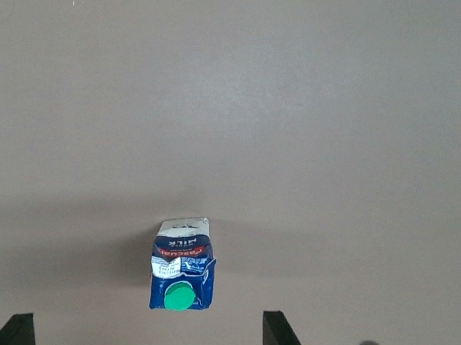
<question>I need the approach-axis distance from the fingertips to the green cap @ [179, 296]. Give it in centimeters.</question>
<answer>24.7 centimeters ahead.</answer>
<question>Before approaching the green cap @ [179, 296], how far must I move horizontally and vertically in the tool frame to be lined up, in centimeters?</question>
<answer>Shift 1.9 centimeters right and 9.9 centimeters down.</answer>
